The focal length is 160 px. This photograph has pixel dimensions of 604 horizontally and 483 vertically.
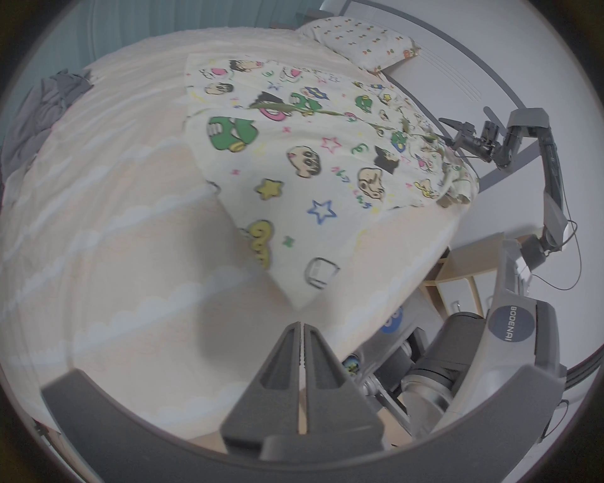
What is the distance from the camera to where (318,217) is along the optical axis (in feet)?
0.43

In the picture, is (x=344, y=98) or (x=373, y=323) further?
(x=344, y=98)

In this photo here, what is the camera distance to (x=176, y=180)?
4.57 inches

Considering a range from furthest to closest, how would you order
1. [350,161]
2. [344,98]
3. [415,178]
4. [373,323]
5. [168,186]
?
[344,98]
[415,178]
[350,161]
[373,323]
[168,186]

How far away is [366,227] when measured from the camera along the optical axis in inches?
5.95

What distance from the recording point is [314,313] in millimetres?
121

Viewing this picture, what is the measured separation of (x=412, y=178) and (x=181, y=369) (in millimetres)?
338

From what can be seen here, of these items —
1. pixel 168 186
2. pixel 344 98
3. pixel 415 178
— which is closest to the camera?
pixel 168 186

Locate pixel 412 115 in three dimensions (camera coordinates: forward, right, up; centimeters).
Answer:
(34.4, 33.1, 37.1)

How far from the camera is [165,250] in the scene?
0.324 ft

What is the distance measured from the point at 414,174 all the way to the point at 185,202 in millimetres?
297

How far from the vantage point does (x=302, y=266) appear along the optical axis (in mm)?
113

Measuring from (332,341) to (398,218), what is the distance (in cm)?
16.1

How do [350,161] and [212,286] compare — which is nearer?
[212,286]

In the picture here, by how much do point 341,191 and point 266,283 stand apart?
10.9 cm

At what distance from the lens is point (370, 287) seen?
0.476 feet

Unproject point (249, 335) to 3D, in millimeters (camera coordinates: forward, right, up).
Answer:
(101, -36, -66)

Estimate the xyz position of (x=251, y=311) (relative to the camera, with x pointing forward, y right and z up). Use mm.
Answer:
(107, -35, -50)

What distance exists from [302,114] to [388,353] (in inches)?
19.59

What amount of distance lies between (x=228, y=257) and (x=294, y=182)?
83 mm

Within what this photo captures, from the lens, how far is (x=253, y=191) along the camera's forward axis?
5.00 inches

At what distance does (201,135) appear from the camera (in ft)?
0.41

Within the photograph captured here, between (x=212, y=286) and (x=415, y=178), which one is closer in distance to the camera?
(x=212, y=286)
